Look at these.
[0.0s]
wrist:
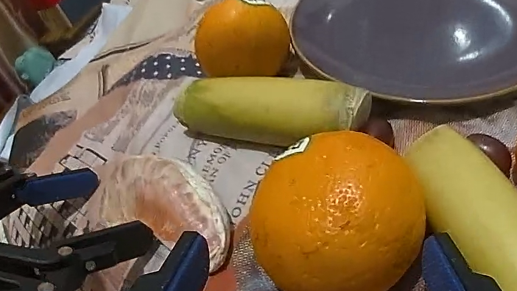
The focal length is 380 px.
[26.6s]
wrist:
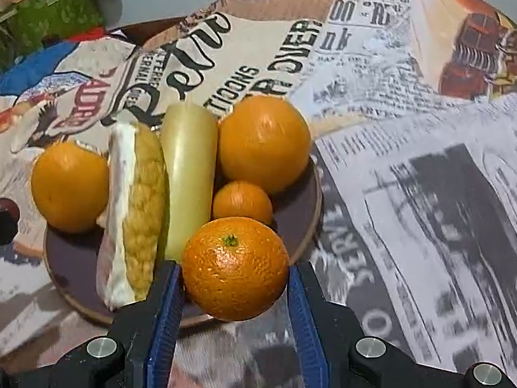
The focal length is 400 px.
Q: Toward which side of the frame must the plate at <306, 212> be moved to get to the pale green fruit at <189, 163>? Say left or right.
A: Left.
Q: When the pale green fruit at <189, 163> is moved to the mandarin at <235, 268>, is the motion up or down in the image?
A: Down.
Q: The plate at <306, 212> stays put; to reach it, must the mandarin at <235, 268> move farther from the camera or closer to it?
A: Farther.
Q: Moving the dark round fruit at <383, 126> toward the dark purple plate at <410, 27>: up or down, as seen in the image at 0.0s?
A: Up.
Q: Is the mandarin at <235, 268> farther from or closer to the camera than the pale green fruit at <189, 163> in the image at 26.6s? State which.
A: Closer.
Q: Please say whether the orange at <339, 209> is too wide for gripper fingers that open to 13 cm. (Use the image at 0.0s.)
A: No.
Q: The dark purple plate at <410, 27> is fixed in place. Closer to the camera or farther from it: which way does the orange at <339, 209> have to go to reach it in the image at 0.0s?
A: Farther.
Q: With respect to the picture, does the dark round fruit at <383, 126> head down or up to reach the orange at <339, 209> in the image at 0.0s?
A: Down.
